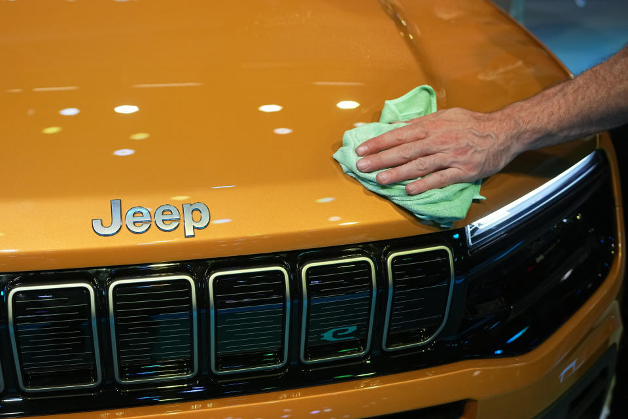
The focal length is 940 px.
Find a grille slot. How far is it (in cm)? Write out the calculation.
Pixel: (153, 328)
Endpoints: (153, 277), (154, 380)
Span in the image = √((154 - 153)² + (380 - 277)²) = 103 px
Actual span ≈ 12.3 cm
Depth = focal length × actual span / span in the image = 940 × 12.3 / 103 = 112.3 cm
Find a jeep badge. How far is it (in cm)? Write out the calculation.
Pixel: (161, 218)
Endpoints: (91, 221), (208, 216)
Span in the image = √((208 - 91)² + (221 - 216)²) = 117 px
Actual span ≈ 13.6 cm
Depth = focal length × actual span / span in the image = 940 × 13.6 / 117 = 109.3 cm
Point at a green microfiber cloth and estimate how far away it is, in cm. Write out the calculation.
Pixel: (396, 192)
Endpoints: (375, 123), (451, 221)
Span in the image = √((451 - 375)² + (221 - 123)²) = 124 px
Actual span ≈ 15.5 cm
Depth = focal length × actual span / span in the image = 940 × 15.5 / 124 = 117.5 cm
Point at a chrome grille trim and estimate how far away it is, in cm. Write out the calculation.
Pixel: (115, 336)
Endpoints: (149, 276), (156, 381)
Span in the image = √((156 - 149)² + (381 - 276)²) = 105 px
Actual span ≈ 12.6 cm
Depth = focal length × actual span / span in the image = 940 × 12.6 / 105 = 112.8 cm
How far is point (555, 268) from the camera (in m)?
1.337
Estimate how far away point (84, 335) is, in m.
1.124
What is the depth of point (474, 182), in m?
1.229
